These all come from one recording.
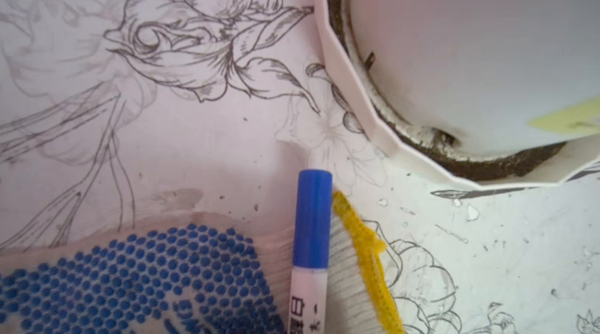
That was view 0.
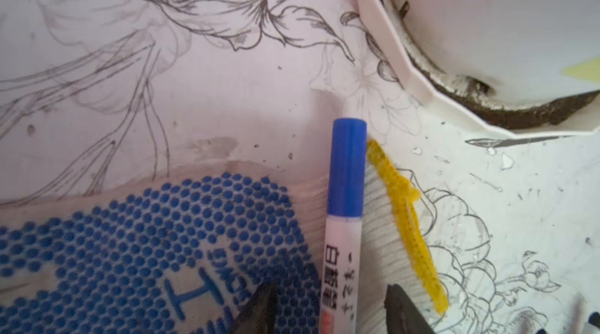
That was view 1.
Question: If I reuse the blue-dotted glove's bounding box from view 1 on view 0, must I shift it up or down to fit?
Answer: Down

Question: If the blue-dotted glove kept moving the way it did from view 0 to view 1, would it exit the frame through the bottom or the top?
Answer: The top

